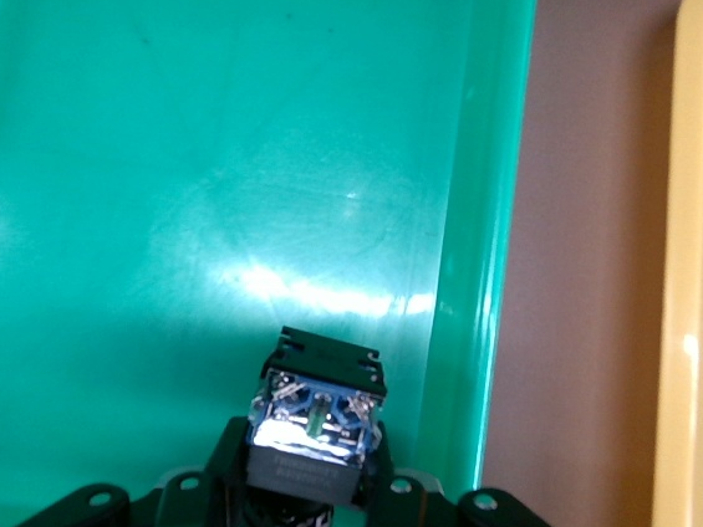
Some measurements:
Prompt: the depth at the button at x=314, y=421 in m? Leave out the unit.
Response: 0.125

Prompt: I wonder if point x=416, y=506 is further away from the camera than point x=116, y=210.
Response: No

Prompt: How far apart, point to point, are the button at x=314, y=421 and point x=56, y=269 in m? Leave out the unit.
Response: 0.144

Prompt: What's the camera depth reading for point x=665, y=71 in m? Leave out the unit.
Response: 0.231

